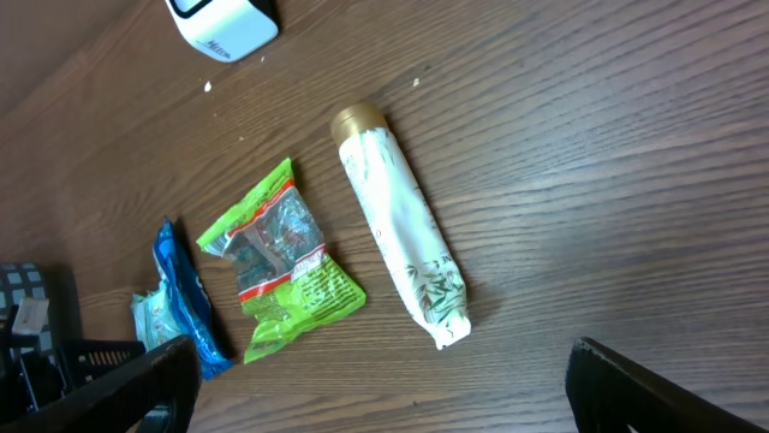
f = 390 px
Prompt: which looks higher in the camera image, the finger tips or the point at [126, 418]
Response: The finger tips.

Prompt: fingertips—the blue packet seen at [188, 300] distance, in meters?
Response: 0.425 m.

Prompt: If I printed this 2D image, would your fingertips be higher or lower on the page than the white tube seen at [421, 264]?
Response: Lower.

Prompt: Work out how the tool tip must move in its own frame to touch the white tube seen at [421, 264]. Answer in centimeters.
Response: 3.0 cm right, 8.8 cm down, 18.5 cm forward.

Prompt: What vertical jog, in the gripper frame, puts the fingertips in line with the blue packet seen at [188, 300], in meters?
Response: 0.206 m down.

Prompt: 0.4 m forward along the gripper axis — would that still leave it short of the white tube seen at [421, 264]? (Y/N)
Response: N.

